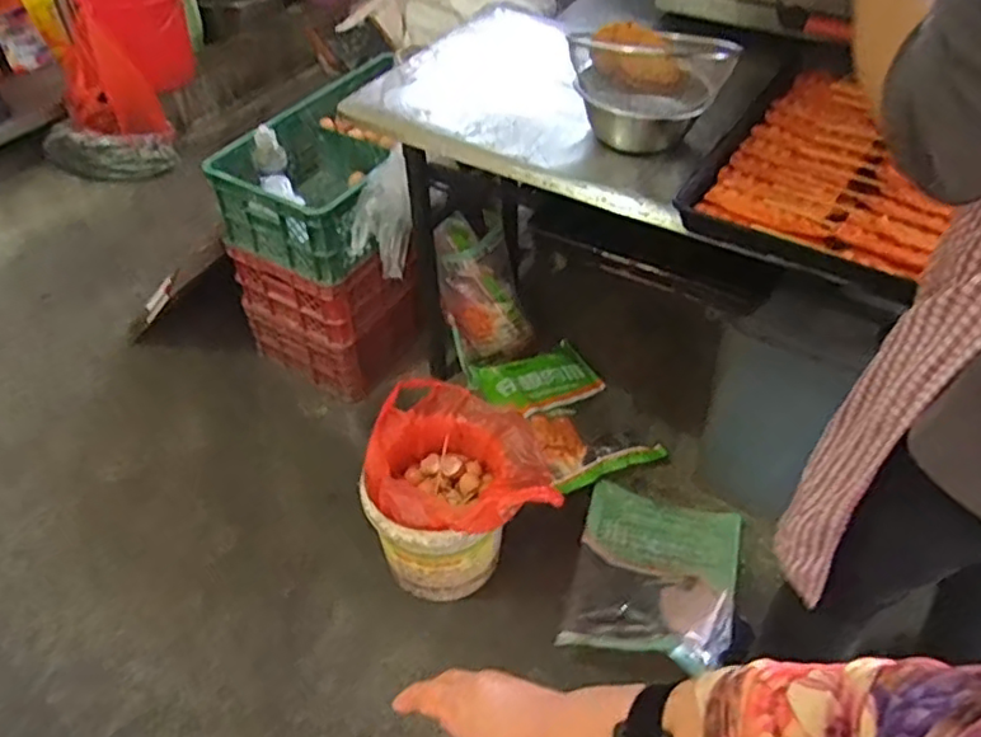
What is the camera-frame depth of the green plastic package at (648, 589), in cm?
137.1
